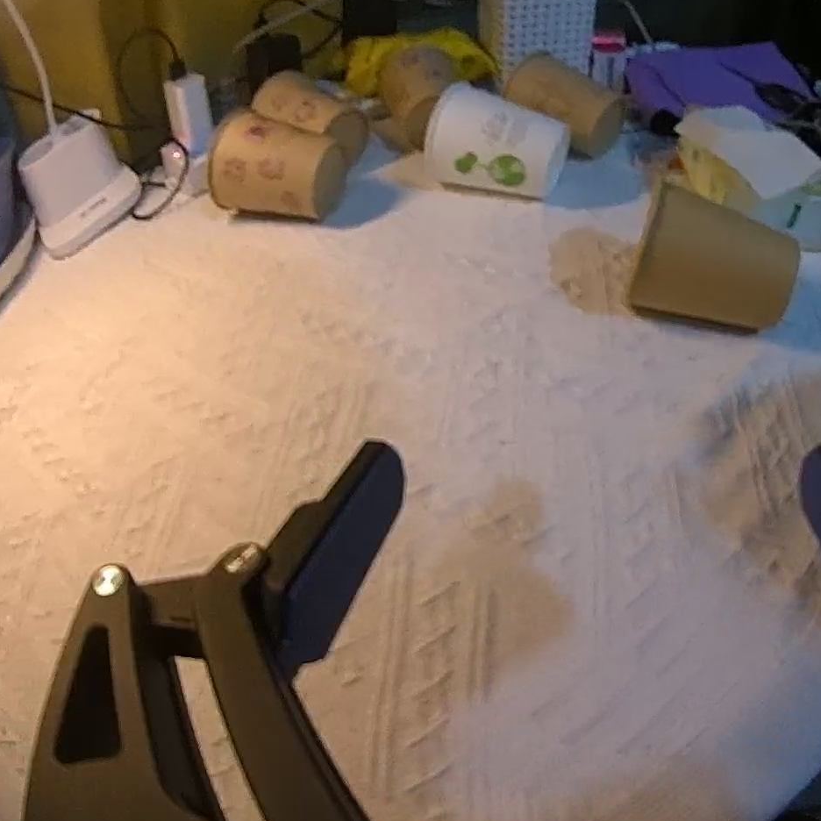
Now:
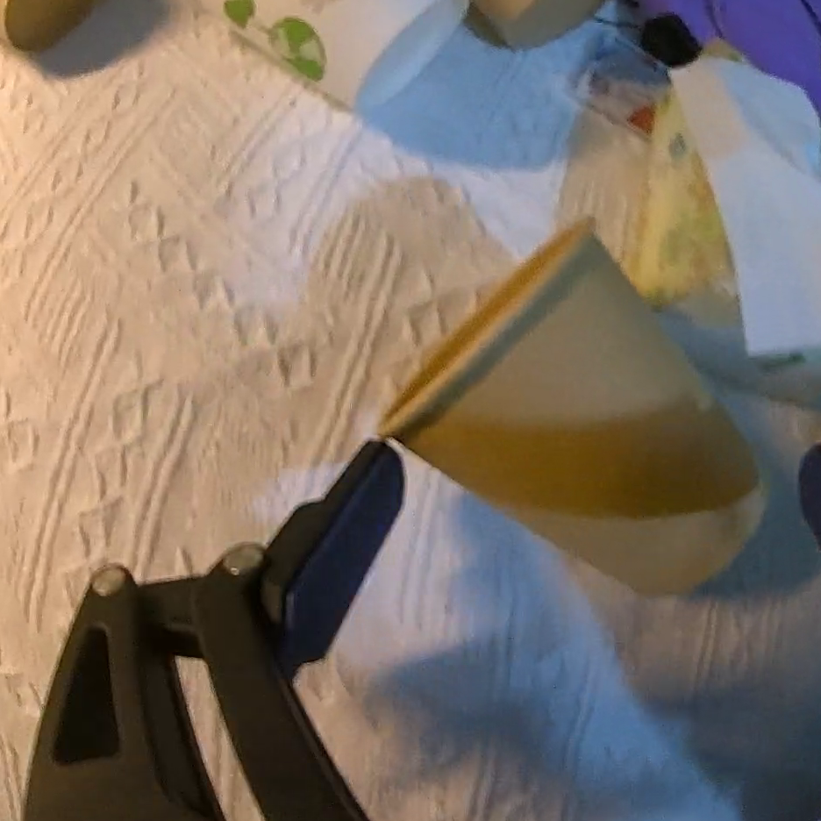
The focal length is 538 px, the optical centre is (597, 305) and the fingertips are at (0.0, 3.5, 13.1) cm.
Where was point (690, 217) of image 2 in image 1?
[714, 171]
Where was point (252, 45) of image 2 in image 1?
[466, 186]
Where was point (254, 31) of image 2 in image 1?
[477, 170]
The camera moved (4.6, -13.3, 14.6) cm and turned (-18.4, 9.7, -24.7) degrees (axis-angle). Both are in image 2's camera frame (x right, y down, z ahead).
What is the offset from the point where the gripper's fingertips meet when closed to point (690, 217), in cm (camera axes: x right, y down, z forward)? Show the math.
In image 1: (714, 171)
Lens distortion: small
Without the rotation = (714, 171) rotated by (18.4, -9.7, 24.7) degrees = (720, 29)
Shift in y = 29 − 217 = -188 px
Pixels from centre = 29 − 305 = -276 px
Depth = (focal length × move down − pixels from centre × move ahead) / shift = (538 × (-13.3) − (-276) × 14.6) / (-188) = (-7155.4 − (-4029.6)) / (-188) = -3125.8 / (-188) = 16.6 cm
Right of the camera = (x − centre x) × depth / focal length = (690 − 597) × 16.6 / 538 = 2.9 cm
Down from the camera = (y − centre y) × depth / focal length = (217 − 305) × 16.6 / 538 = -2.7 cm
Offset = (right, down, depth) − fingertips = (2.9, -2.7, 16.6) − (0.0, 3.5, 13.1) = (2.9, -6.2, 3.5) cm
Would the fingertips close on that exact spot? no
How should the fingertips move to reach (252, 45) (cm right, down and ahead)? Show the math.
In image 1: (466, 186)
Lens distortion: too large to triangulate
Depth ≈ 15.3 cm
Right of the camera ≈ -12.9 cm
Down from the camera ≈ -9.8 cm
Offset = (right, down, depth) − fingertips = (-12.9, -9.8, 15.3) − (0.0, 3.5, 13.1) = (-12.9, -13.3, 2.2) cm
Would the fingertips close on that exact spot? no
